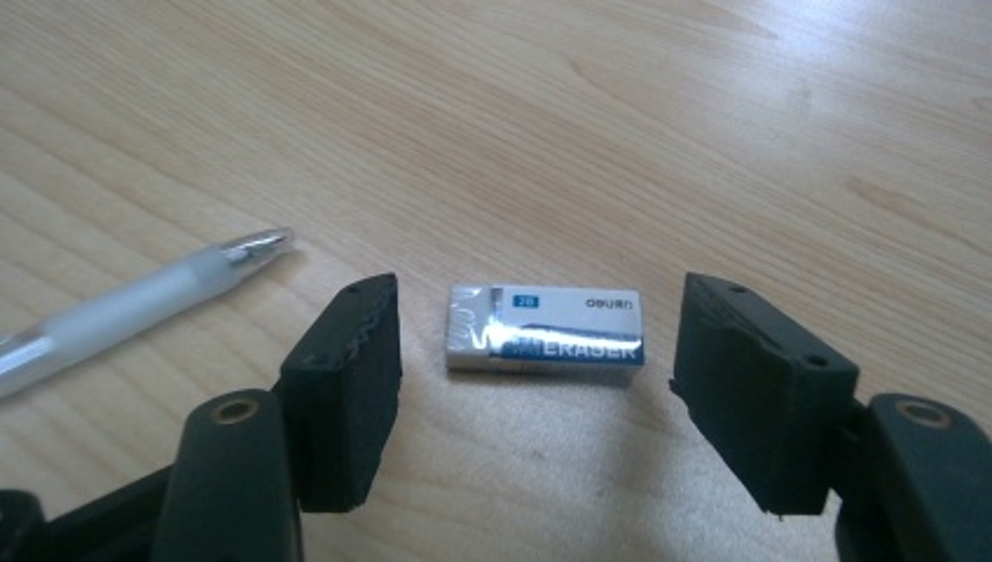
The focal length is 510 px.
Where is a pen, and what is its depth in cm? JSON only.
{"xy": [71, 336], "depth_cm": 11.0}
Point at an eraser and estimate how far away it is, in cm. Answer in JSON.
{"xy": [525, 329], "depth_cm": 11.3}
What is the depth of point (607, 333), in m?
0.113
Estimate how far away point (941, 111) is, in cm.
16.2
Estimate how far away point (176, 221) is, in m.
0.135
